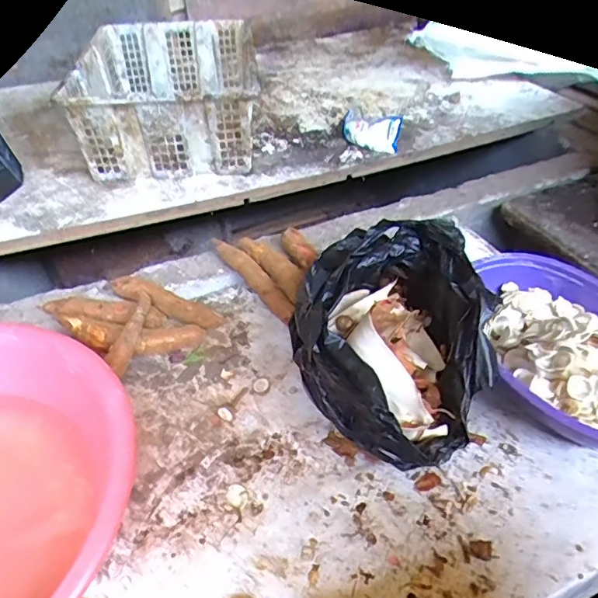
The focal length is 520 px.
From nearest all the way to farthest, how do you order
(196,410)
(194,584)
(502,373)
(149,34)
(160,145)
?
(194,584), (502,373), (196,410), (160,145), (149,34)

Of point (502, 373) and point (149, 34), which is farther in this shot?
point (149, 34)

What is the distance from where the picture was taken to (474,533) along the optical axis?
0.503 meters

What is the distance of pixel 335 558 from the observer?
1.604ft

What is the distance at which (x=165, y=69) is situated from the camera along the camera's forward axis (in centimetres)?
124.6

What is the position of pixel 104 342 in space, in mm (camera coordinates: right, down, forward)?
(-256, 57, 681)

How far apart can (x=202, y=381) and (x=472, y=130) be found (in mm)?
789

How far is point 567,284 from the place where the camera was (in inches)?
27.53

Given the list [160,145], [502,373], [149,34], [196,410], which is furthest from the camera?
[149,34]

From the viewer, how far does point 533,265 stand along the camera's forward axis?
2.313ft

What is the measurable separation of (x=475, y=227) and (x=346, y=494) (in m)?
0.609

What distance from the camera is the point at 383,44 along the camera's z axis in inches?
59.90

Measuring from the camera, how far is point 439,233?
2.086ft

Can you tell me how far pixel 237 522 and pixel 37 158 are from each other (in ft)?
2.807

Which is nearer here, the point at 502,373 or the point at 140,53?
the point at 502,373

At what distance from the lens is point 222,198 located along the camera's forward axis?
37.00 inches

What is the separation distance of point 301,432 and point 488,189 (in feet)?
2.204

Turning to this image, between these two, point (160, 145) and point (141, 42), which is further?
point (141, 42)

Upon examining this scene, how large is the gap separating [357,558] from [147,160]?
0.755 m

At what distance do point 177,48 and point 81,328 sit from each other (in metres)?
0.841

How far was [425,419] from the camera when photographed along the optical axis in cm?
55.3

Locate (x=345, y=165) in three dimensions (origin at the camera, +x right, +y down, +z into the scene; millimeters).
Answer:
(89, -258, 999)

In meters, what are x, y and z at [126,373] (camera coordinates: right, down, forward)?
(-0.223, 0.097, 0.671)
